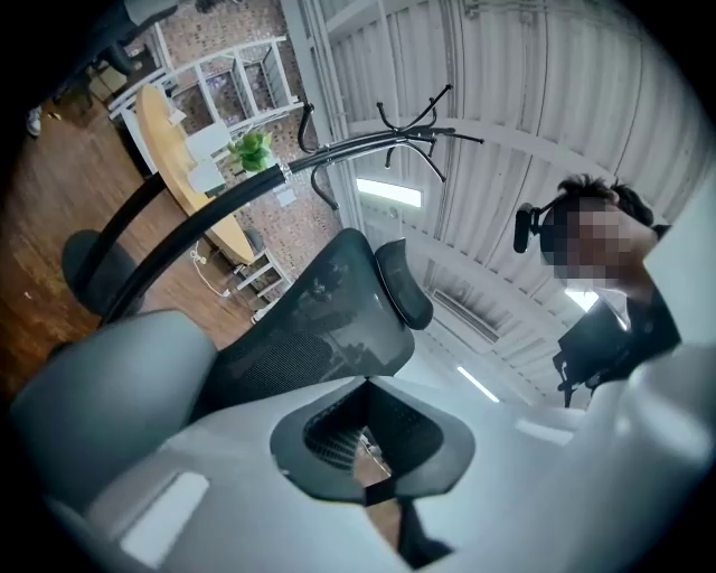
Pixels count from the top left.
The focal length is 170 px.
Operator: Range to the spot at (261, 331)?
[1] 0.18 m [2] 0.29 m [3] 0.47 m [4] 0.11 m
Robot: 2
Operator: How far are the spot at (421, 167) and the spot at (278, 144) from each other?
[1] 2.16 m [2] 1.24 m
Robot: 1
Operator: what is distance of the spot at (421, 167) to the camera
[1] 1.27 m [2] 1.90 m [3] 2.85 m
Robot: 2
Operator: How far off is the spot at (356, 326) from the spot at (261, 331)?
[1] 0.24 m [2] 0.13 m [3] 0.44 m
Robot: 1
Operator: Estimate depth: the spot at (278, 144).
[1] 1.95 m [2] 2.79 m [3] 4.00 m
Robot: 1
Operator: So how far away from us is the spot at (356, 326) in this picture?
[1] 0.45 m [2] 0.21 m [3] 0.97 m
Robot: 1
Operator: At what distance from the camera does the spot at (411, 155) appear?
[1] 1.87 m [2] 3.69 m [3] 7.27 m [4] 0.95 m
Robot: 1
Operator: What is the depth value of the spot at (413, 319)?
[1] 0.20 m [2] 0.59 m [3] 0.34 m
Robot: 2
